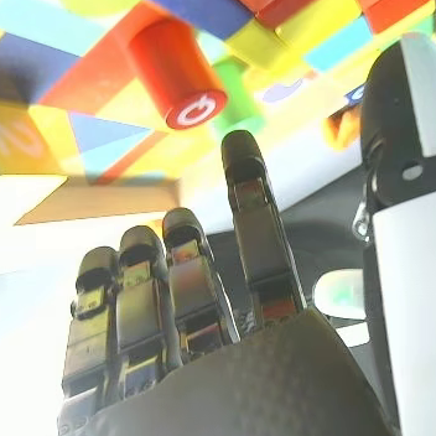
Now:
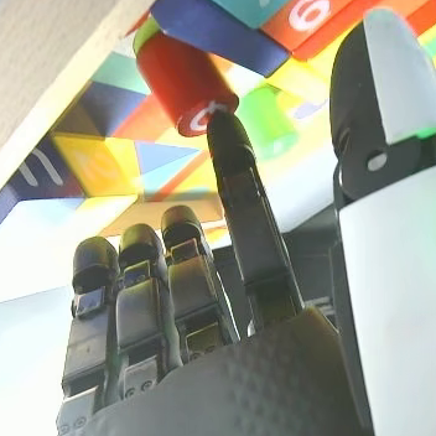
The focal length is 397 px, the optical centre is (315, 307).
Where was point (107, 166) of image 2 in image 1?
[28, 140]
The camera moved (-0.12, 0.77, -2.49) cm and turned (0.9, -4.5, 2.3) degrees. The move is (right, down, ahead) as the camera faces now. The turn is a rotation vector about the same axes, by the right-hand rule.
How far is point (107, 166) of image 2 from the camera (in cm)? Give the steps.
Same point in image 1: (28, 140)
Lens distortion: too large to triangulate
Depth by eye ≈ 15.4 cm
